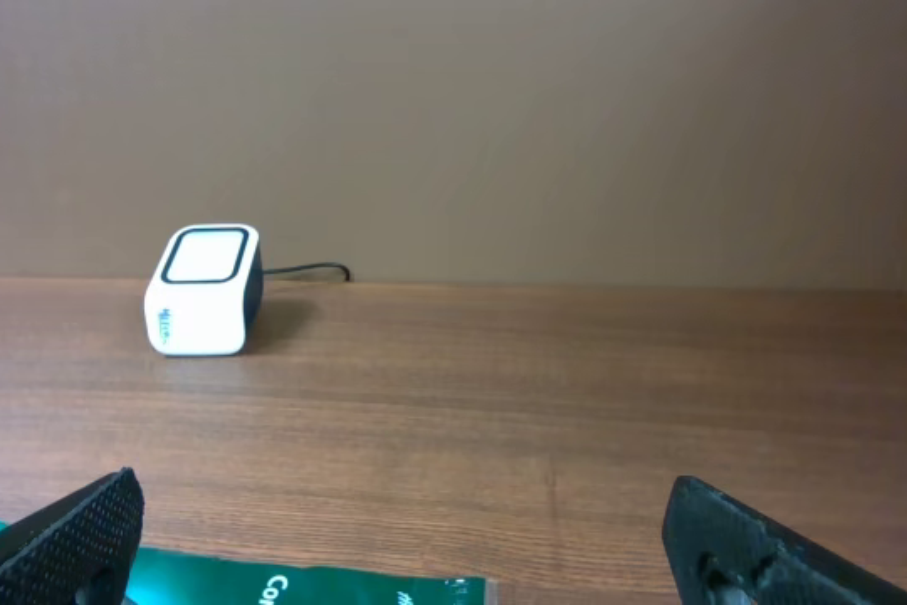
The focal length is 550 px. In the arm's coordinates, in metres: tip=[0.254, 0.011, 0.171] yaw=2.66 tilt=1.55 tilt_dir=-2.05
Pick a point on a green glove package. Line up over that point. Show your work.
Green glove package: at (175, 578)
Where the gripper would land: below the picture
Error right in the picture ≈ -0.121 m
Error up in the picture ≈ 0.117 m
Picture right, in the arm's axes = (cos(yaw), sin(yaw)) = (cos(2.66), sin(2.66)) = (-0.886, 0.463)
Picture up, in the arm's axes = (-sin(yaw), cos(yaw)) = (-0.463, -0.886)
Move = error right × picture right + error up × picture up = -0.121 × (-0.886, 0.463) + 0.117 × (-0.463, -0.886) = (0.053, -0.160) m
Target = tip + move = (0.254, 0.011) + (0.053, -0.160) = (0.307, -0.149) m
Distance to move = √(0.053² + (-0.160)²) = 0.169 m
Lined up already (within 0.02 m)? 0.169 ≥ 0.02, so no
